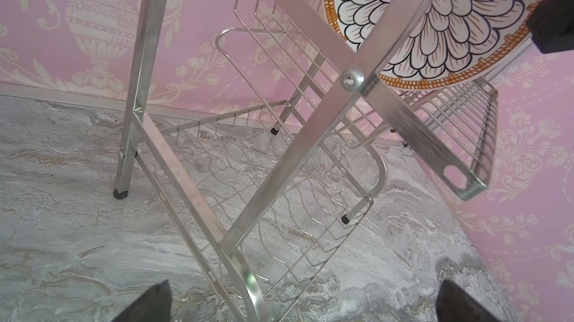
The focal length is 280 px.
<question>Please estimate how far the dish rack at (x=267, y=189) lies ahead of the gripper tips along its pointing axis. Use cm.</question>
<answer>Around 8.0 centimetres</answer>
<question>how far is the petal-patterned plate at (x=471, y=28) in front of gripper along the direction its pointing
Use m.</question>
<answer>Around 0.210 metres</answer>
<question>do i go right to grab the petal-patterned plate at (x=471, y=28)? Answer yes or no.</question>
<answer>Yes</answer>
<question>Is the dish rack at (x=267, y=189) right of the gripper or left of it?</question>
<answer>Left</answer>
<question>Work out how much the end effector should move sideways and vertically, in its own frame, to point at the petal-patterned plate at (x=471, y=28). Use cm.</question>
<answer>Right: 16.0 centimetres, up: 6.0 centimetres</answer>
